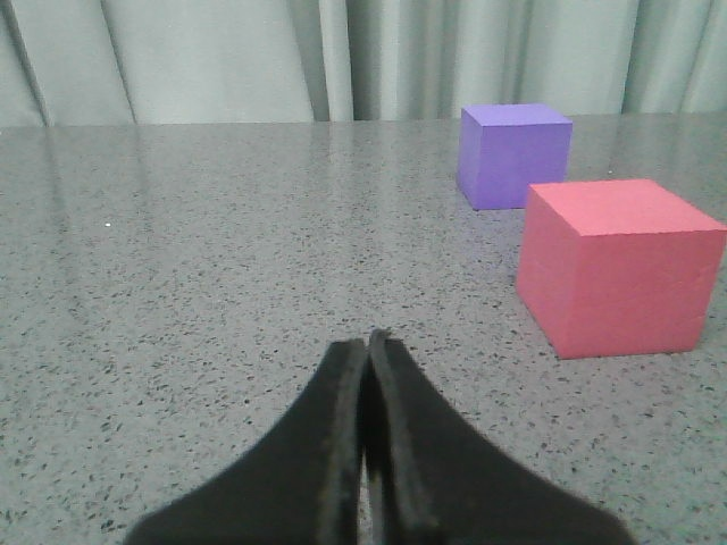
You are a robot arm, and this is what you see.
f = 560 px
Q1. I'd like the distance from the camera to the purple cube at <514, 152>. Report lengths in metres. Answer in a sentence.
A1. Relative to the camera, the purple cube at <514, 152> sits at a depth of 0.372 meters.

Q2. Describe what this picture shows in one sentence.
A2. Two plain blocks, one purple and one pinkish red, sit on a speckled gray surface, with dark gripper fingers at the bottom edge.

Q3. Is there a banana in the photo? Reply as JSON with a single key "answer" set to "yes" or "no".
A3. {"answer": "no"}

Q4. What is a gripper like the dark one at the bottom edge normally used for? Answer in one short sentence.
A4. It is used for grasping and moving objects.

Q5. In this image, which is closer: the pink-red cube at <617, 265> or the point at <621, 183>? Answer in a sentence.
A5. Comparing the pink-red cube at <617, 265> with the point at <621, 183>, the nearer to the camera is the pink-red cube at <617, 265>.

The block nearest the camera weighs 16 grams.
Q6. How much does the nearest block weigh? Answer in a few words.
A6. 16 grams

